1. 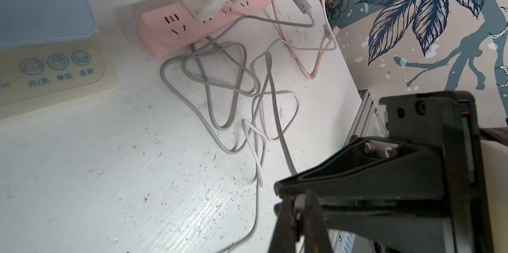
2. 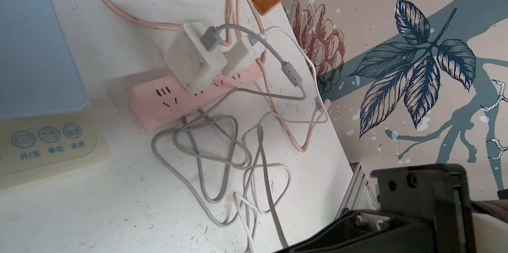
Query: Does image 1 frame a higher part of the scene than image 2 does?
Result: No
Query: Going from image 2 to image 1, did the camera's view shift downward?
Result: Yes
